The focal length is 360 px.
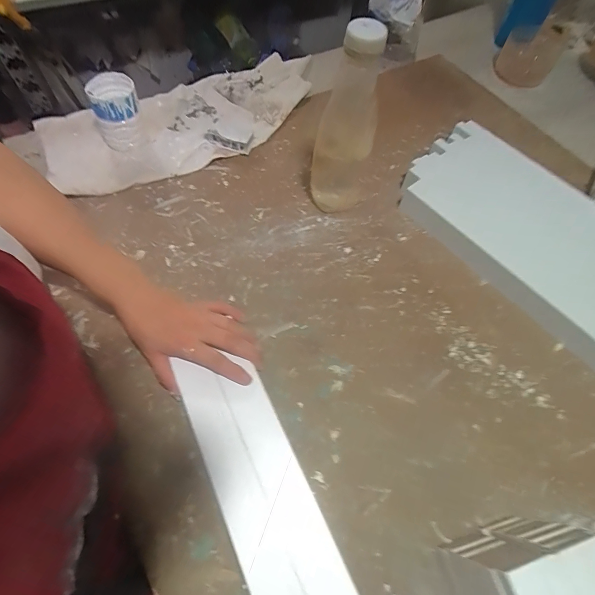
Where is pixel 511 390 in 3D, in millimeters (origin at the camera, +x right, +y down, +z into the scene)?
(249, 108, 416)

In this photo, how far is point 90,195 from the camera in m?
0.521

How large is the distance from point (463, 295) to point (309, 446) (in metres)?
0.277

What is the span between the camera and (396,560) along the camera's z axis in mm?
328

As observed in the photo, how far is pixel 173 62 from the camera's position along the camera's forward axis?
1.474 metres

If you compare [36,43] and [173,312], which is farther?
[36,43]

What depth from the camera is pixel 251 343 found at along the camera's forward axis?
39.8 centimetres

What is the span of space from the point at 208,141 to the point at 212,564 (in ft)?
1.856

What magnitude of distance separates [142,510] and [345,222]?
42.1 cm

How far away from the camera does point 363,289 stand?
0.469 metres

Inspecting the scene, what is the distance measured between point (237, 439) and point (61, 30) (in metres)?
1.594

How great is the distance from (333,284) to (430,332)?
136mm

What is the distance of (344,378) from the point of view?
0.411 m

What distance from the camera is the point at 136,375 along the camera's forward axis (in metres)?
0.395

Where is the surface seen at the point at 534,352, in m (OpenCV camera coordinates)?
(0.289, 0.068, 0.436)

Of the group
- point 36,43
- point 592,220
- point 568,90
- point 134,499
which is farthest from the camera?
point 36,43

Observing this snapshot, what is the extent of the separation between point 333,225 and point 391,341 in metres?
0.190

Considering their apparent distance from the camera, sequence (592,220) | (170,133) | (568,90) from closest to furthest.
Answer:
(592,220) < (170,133) < (568,90)

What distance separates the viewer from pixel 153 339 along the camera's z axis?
372 mm

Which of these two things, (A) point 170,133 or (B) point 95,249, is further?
(A) point 170,133

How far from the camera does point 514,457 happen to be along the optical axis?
38.1cm

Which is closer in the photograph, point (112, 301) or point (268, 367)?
point (112, 301)

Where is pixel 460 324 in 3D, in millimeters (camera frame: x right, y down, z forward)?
(206, 35, 452)
